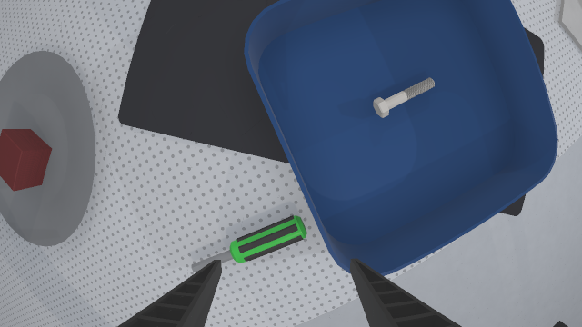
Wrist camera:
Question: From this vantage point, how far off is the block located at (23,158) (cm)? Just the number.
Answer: 21.0

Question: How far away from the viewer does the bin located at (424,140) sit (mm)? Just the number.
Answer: 255

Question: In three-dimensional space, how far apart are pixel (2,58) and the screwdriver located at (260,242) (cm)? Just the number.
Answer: 44.4

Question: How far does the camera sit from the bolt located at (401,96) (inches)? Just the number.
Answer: 9.4

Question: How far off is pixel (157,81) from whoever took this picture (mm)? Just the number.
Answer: 252

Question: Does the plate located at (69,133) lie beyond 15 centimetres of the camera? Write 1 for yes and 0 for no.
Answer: 1

